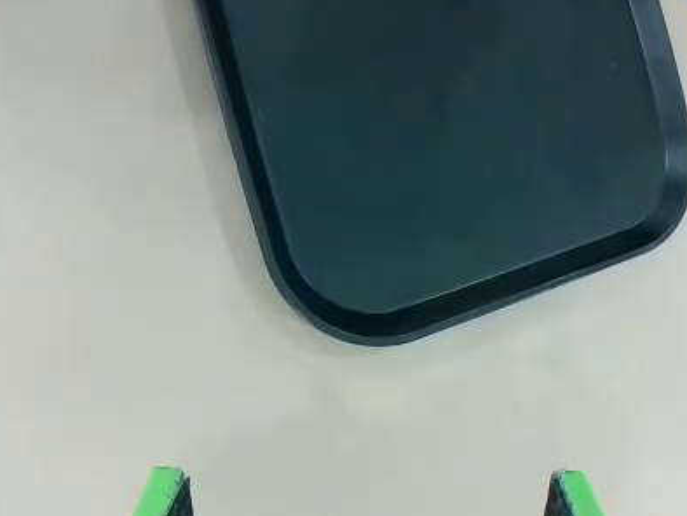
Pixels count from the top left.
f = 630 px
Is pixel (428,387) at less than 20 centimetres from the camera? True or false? false
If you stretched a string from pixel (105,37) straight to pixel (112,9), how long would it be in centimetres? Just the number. 1.4
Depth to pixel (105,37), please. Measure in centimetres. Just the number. 26.4
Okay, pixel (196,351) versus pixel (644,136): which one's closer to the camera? pixel (196,351)
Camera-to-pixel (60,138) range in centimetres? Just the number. 26.3
